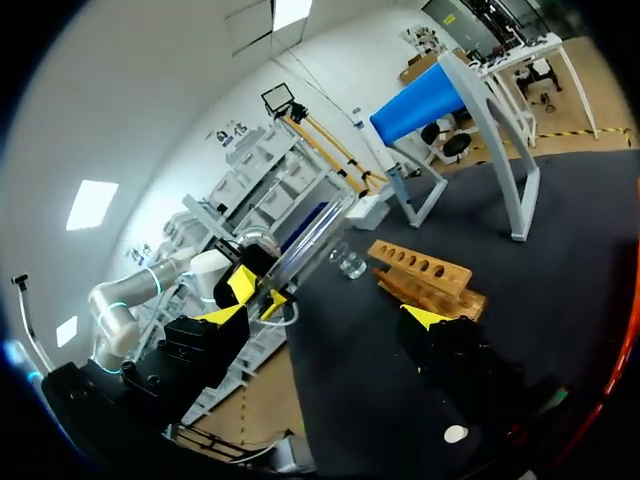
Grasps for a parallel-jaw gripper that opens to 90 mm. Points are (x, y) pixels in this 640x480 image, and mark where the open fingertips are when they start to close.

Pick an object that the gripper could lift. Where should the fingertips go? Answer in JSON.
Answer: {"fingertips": [[399, 289], [425, 250]]}

